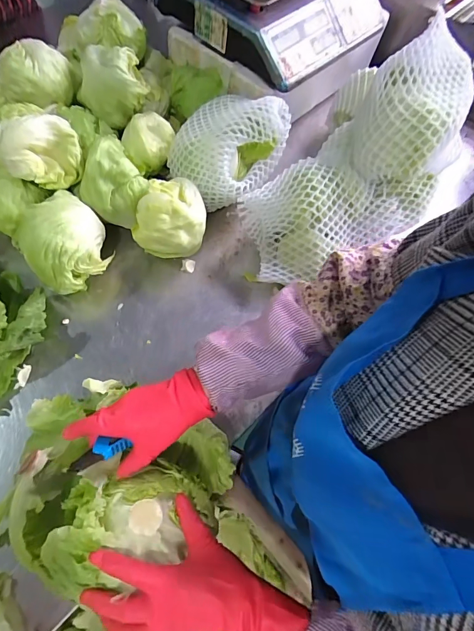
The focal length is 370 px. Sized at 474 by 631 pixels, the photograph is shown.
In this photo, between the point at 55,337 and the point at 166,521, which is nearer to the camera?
the point at 166,521

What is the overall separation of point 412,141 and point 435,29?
0.15 metres

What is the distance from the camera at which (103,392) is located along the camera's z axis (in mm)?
513

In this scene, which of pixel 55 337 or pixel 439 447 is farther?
pixel 55 337

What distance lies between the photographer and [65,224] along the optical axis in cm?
49.9

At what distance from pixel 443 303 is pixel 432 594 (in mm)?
156

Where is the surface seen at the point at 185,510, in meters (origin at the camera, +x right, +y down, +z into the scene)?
(-0.055, 0.196, 0.379)

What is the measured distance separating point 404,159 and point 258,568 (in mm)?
699

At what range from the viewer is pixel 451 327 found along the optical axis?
0.23 metres

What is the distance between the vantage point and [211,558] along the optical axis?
1.137 feet

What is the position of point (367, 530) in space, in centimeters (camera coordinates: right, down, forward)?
(7.5, 12.7, 23.4)

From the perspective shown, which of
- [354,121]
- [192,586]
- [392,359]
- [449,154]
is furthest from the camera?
[354,121]

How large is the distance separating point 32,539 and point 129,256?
0.43 meters

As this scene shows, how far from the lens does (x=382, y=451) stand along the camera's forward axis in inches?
9.78

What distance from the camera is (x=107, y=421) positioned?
37.2cm

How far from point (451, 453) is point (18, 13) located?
1.29 meters

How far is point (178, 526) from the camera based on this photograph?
1.209 ft

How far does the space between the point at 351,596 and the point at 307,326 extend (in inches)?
8.42

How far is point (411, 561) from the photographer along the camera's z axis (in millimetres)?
208

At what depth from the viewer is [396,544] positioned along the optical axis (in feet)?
0.70

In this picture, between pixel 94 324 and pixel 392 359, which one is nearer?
pixel 392 359

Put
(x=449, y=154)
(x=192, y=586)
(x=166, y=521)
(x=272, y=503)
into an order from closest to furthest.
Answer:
(x=192, y=586) < (x=166, y=521) < (x=272, y=503) < (x=449, y=154)

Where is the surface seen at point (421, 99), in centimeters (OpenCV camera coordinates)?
(25.0, -30.1, 53.9)
